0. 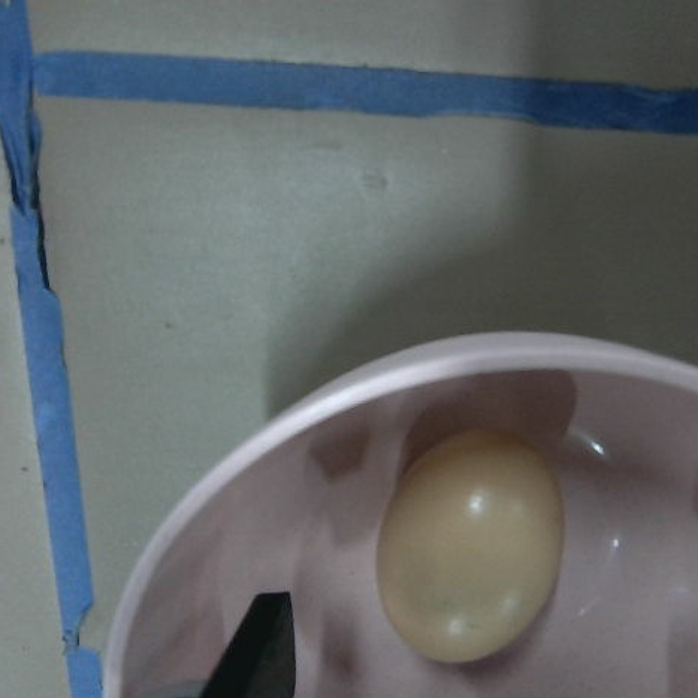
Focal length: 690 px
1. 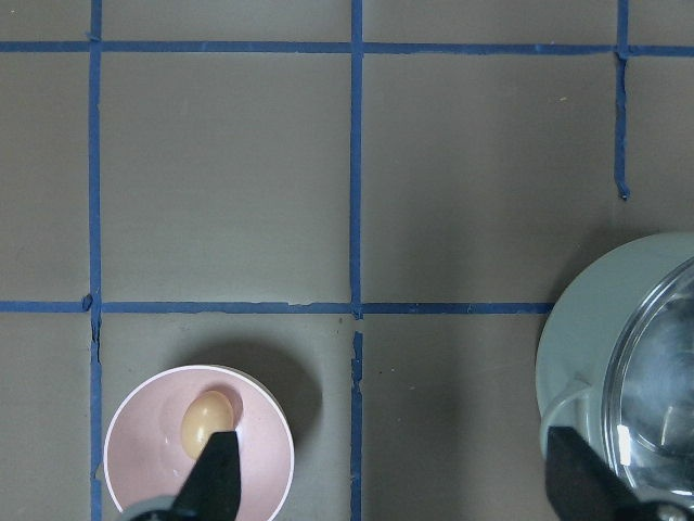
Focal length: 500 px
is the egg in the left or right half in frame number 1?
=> Left
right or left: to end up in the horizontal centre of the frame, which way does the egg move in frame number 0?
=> Left
